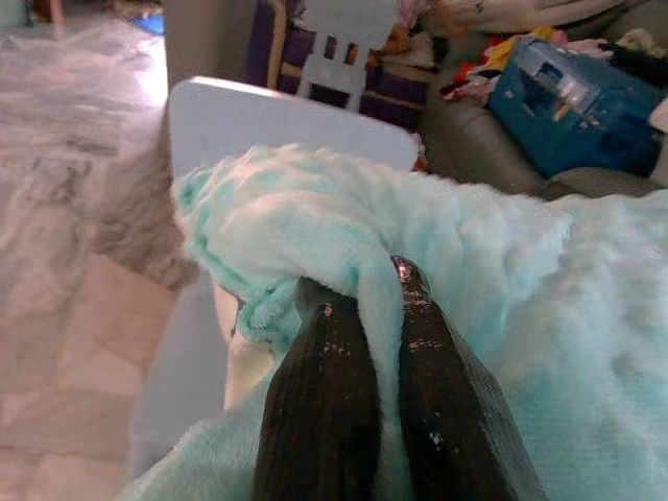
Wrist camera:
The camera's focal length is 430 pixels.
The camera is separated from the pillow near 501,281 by 11.5 centimetres.
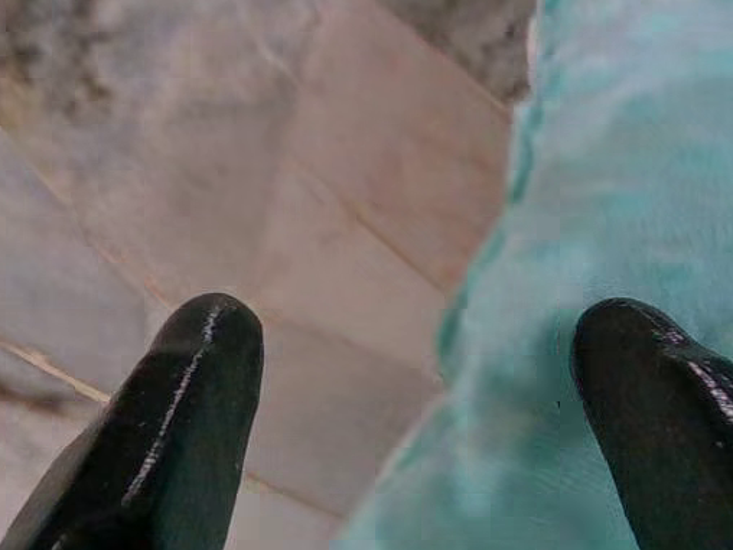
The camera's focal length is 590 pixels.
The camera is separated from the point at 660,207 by 12.2 centimetres.
